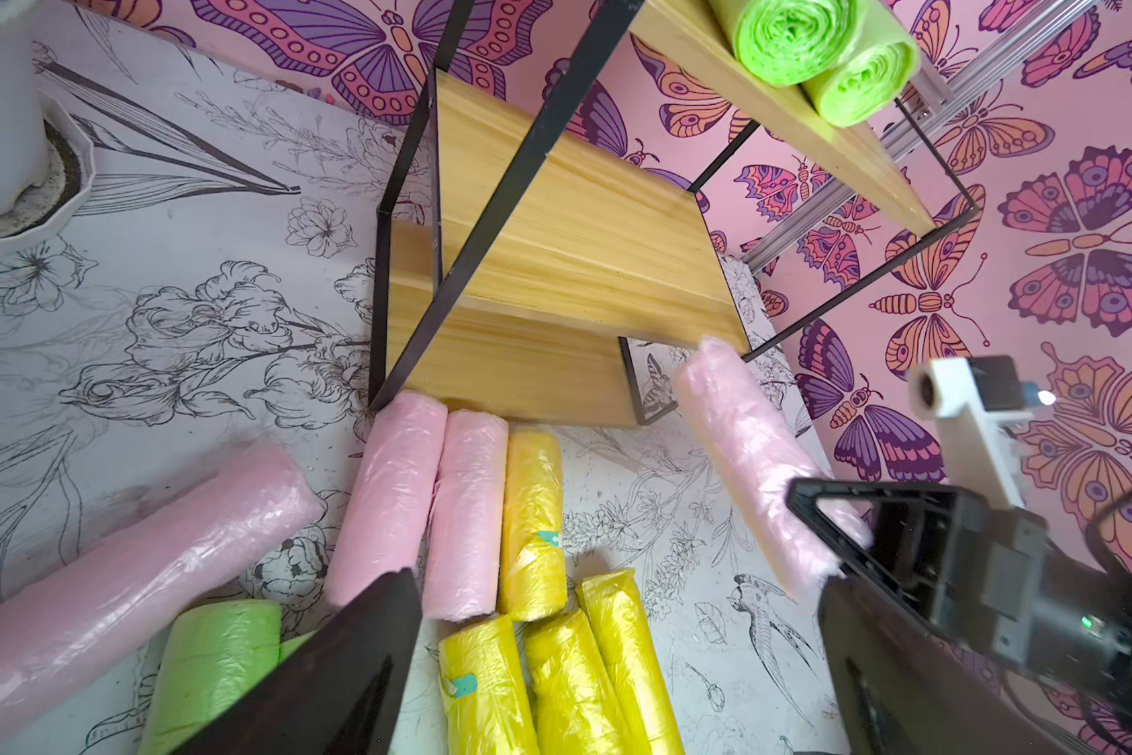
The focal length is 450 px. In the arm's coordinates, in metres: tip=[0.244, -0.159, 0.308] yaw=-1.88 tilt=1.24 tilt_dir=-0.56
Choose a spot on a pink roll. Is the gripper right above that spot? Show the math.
Pink roll: pixel (109, 616)
Where the gripper would land: (341, 695)
Error right in the image ~ -0.118 m
Error up in the image ~ 0.022 m
Image right, in the arm's axes = (cos(yaw), sin(yaw)) = (cos(-1.88), sin(-1.88)) = (-0.304, -0.953)
Image up, in the arm's axes = (-sin(yaw), cos(yaw)) = (0.953, -0.304)
Move = error right * image right + error up * image up = -0.118 * (-0.304, -0.953) + 0.022 * (0.953, -0.304) = (0.057, 0.106) m
New position = tip + move = (0.244, -0.159) + (0.057, 0.106) = (0.301, -0.053) m
Distance to move = sqrt(0.057**2 + 0.106**2) = 0.120 m
Lined up (within 0.02 m)? 0.120 >= 0.02, so no
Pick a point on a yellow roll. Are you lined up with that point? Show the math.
Yellow roll: pixel (481, 678)
Where the gripper would land: (341, 695)
Error right in the image ~ 0.072 m
Error up in the image ~ 0.009 m
Image right, in the arm's axes = (cos(yaw), sin(yaw)) = (cos(-1.88), sin(-1.88)) = (-0.304, -0.953)
Image up, in the arm's axes = (-sin(yaw), cos(yaw)) = (0.953, -0.304)
Move = error right * image right + error up * image up = 0.072 * (-0.304, -0.953) + 0.009 * (0.953, -0.304) = (-0.013, -0.071) m
New position = tip + move = (0.244, -0.159) + (-0.013, -0.071) = (0.231, -0.230) m
Distance to move = sqrt((-0.013)**2 + (-0.071)**2) = 0.072 m
Lined up (within 0.02 m)? 0.072 >= 0.02, so no
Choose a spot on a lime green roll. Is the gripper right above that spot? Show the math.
Lime green roll: pixel (789, 1)
Where the gripper would land: (341, 695)
Error right in the image ~ 0.022 m
Error up in the image ~ 0.187 m
Image right, in the arm's axes = (cos(yaw), sin(yaw)) = (cos(-1.88), sin(-1.88)) = (-0.304, -0.953)
Image up, in the arm's axes = (-sin(yaw), cos(yaw)) = (0.953, -0.304)
Move = error right * image right + error up * image up = 0.022 * (-0.304, -0.953) + 0.187 * (0.953, -0.304) = (0.172, -0.078) m
New position = tip + move = (0.244, -0.159) + (0.172, -0.078) = (0.416, -0.237) m
Distance to move = sqrt(0.172**2 + (-0.078)**2) = 0.189 m
Lined up (within 0.02 m)? 0.189 >= 0.02, so no
